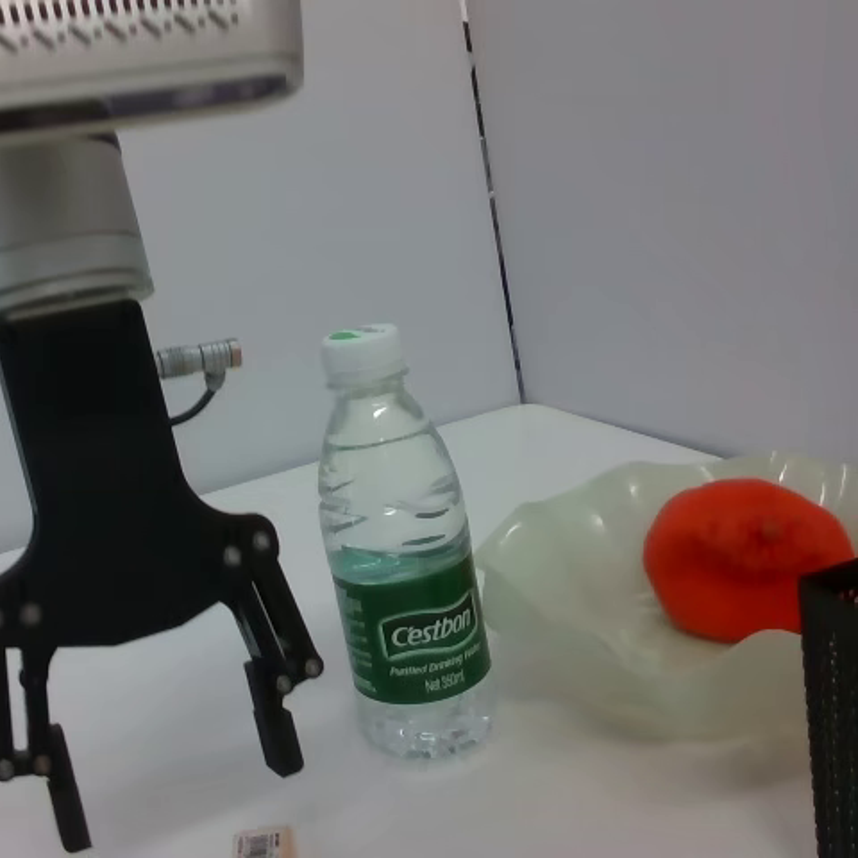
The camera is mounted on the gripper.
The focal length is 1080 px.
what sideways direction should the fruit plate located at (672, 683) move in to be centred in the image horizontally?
left

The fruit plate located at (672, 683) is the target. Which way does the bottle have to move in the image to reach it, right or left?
right

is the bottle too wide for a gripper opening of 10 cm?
no

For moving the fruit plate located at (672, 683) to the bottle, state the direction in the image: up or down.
up

